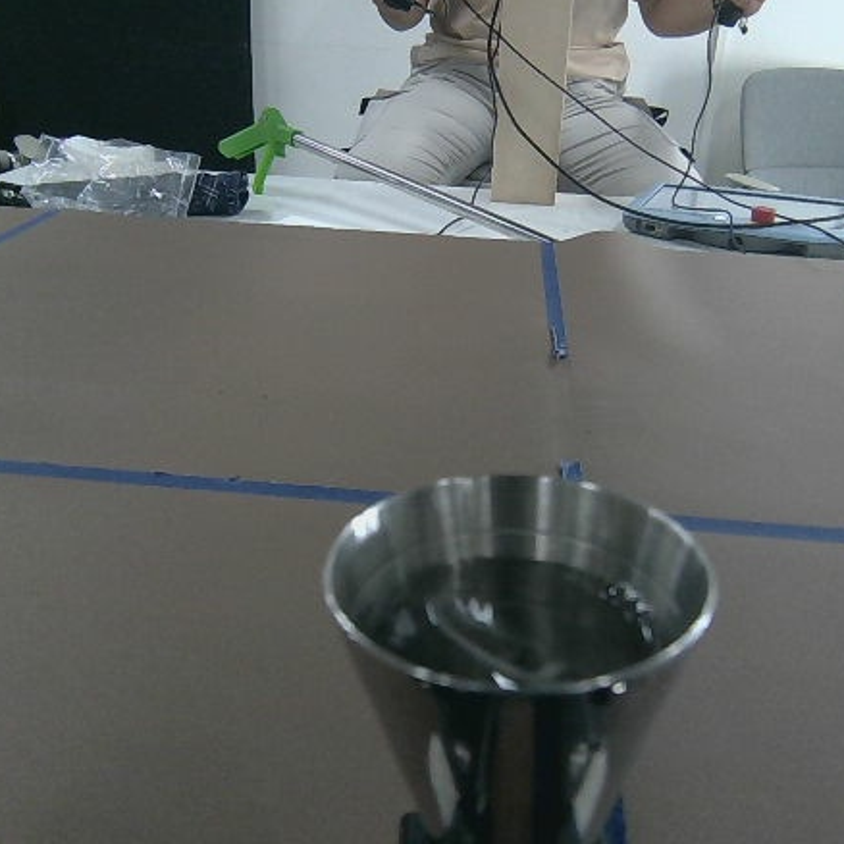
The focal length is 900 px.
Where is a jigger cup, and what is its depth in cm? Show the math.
Location: (511, 752)
Endpoints: (353, 659), (681, 659)
Apparent size = 681 - 353 = 328 px
Actual size ~ 5.9 cm
Distance = focal length * actual size / apparent size = 900 * 5.9 / 328 = 16.2 cm
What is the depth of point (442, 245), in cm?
68.6
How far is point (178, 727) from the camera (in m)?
0.24
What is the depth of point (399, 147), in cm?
149.1
